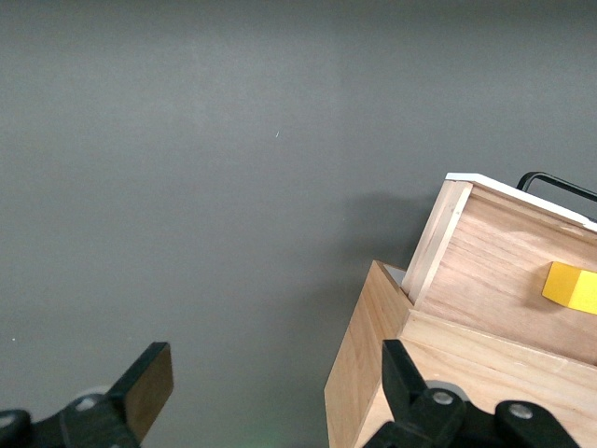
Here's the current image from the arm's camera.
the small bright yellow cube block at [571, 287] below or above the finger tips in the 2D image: Above
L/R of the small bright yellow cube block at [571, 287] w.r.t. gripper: Right
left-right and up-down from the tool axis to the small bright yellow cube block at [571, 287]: 33.1 centimetres right, 3.1 centimetres down
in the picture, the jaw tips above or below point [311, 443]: Above
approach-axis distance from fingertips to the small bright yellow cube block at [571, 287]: 26.1 centimetres
